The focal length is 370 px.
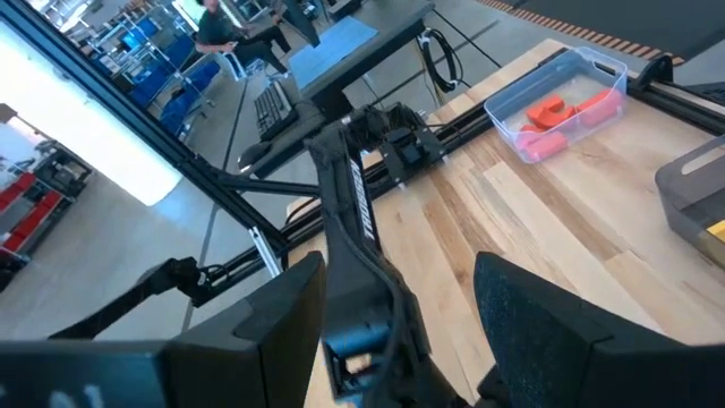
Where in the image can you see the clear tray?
(556, 102)

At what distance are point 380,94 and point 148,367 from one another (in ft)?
10.314

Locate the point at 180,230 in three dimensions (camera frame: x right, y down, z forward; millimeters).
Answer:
(-1764, 222, 3424)

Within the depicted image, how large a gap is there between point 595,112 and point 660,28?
196.1cm

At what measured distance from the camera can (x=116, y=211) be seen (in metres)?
4.888

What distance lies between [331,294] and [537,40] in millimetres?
2726

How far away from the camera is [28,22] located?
0.518 metres

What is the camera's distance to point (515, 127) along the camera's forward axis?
0.711 m

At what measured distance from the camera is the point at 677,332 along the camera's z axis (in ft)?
1.255

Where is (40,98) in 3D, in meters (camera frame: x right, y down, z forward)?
(-3.321, -1.101, 3.666)

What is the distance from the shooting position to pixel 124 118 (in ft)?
2.019

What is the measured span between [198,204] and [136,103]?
3.264 metres

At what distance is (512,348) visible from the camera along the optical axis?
8.3 centimetres

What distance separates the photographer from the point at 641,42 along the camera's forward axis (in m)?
1.953

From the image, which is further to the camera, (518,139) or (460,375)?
(518,139)

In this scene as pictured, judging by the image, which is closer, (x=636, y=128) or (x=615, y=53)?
(x=636, y=128)

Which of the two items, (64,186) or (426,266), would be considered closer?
(426,266)

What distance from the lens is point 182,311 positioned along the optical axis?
2.634 metres
